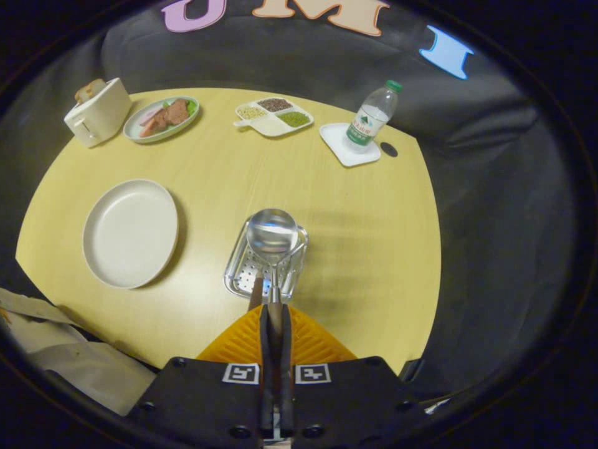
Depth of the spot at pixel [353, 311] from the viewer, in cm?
approx. 30.8 centimetres
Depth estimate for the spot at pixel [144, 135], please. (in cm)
approx. 33.0 centimetres
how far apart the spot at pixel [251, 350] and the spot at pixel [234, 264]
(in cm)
approx. 18.2 centimetres
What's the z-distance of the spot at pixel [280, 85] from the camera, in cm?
approx. 52.7 centimetres
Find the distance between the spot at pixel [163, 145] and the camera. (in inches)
approx. 14.0 inches
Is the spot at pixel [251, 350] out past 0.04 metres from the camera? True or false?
true
